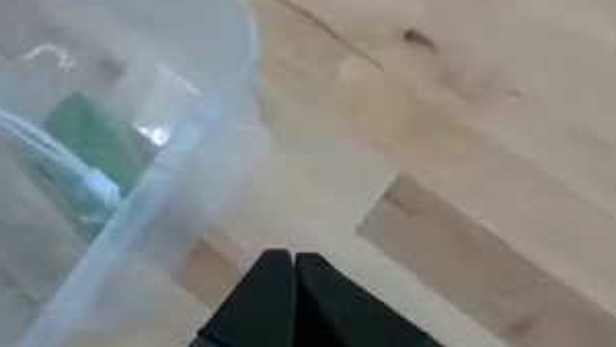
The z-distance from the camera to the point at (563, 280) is 36.4 centimetres.
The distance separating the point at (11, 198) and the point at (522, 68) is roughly 32.3 centimetres.
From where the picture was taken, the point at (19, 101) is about 42.8 centimetres away.
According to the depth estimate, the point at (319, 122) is 39.8 centimetres from the camera.
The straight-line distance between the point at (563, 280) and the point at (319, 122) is 15.7 centimetres.
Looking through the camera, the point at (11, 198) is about 41.3 centimetres away.
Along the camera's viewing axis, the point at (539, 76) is 38.7 centimetres out.
